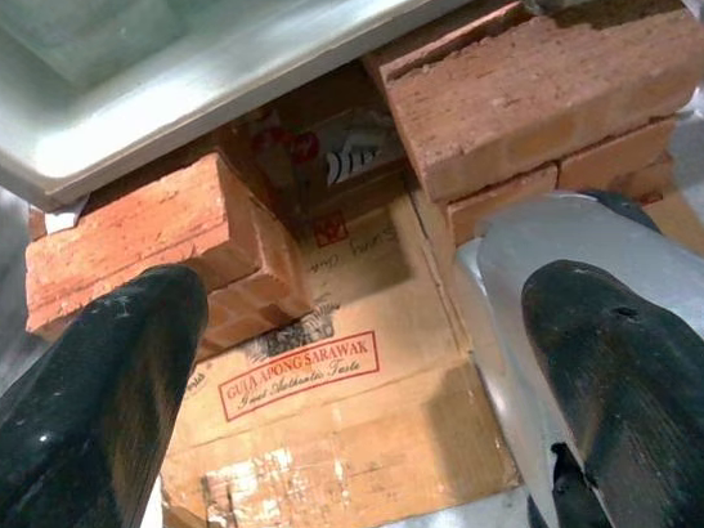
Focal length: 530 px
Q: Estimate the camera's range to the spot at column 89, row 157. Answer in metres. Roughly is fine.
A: 0.42
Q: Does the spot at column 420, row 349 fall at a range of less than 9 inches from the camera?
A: no
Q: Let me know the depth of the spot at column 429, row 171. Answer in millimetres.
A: 376
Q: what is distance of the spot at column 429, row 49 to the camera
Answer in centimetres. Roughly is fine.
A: 41
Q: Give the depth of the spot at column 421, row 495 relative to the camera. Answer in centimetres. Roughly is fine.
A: 46
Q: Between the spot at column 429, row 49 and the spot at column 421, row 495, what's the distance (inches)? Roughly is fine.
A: 15
